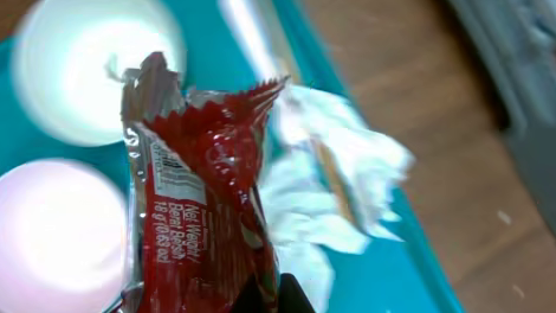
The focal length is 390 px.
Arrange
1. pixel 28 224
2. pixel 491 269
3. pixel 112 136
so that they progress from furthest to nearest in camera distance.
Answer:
1. pixel 491 269
2. pixel 28 224
3. pixel 112 136

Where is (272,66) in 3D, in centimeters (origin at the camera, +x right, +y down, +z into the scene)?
(-0.5, -7.2, 30.9)

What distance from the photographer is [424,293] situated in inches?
12.37

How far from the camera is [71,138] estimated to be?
0.265m

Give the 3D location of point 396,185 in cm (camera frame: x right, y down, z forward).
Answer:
(9.6, 2.3, 31.2)

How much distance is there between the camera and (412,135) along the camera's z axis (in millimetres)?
318

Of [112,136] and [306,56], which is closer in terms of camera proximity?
[112,136]

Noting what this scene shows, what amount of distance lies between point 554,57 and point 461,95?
0.265 ft

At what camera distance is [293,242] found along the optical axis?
301 mm

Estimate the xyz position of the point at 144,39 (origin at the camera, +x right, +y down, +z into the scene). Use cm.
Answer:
(-9.9, -8.6, 28.1)

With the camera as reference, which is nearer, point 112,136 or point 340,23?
point 112,136

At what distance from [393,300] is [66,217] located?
274 mm

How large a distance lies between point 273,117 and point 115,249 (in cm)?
16.5

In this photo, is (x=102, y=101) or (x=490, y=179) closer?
(x=102, y=101)

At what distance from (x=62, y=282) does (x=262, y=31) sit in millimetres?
256

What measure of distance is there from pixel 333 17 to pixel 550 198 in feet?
0.737

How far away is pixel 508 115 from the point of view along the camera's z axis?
319 millimetres

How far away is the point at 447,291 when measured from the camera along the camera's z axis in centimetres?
30.3

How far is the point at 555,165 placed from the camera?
0.279 m

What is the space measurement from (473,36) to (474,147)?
90 millimetres

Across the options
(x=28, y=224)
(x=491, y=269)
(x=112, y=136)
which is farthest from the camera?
(x=491, y=269)

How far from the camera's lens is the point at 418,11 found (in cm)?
32.0

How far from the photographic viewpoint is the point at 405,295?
31.4 cm
